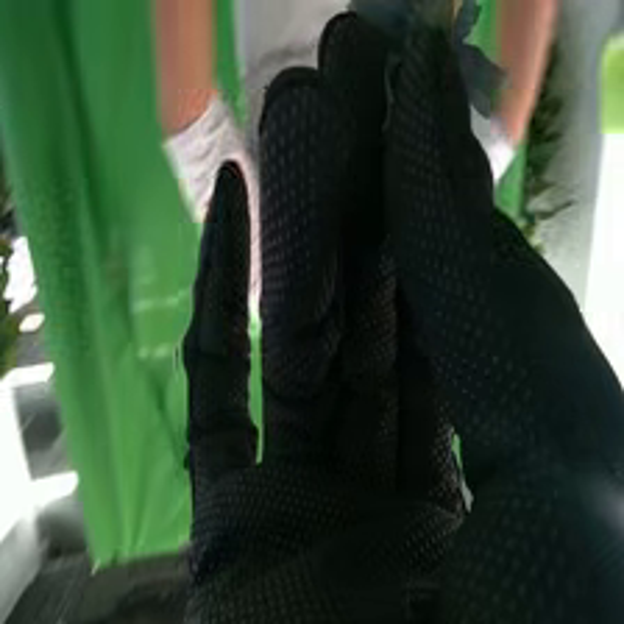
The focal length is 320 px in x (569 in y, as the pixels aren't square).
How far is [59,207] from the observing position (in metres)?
1.052

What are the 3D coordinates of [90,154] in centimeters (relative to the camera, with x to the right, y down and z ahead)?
(-78.0, -30.3, 108.3)

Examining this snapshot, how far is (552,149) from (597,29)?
42.8 centimetres

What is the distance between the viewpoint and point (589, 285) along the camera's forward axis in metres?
2.057

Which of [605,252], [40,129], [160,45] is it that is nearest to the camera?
[160,45]

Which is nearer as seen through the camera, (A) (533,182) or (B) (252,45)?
(B) (252,45)

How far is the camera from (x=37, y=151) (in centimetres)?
99.9

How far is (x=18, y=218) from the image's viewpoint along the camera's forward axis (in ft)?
3.319

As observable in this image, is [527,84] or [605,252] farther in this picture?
[605,252]

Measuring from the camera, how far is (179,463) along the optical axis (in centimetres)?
131.7

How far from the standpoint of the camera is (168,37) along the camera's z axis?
0.425 m

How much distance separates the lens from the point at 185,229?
1.200 meters

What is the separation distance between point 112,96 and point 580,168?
2.640 meters

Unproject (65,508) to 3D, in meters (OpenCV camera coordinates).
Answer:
(-2.075, 0.929, 2.592)

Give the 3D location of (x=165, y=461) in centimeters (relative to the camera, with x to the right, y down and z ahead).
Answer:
(-62.0, 35.3, 129.9)

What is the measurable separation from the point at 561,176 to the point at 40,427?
4.021 metres

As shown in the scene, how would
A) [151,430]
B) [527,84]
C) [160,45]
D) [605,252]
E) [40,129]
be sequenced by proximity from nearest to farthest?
[160,45] < [527,84] < [40,129] < [151,430] < [605,252]

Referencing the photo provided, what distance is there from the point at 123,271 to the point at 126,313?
0.091 metres

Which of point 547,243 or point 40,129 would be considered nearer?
point 40,129

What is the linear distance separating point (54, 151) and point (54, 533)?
244.1 cm

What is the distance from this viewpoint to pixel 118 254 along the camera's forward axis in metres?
1.150

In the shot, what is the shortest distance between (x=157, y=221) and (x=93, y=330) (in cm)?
32.5

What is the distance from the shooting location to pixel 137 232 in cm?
115.7
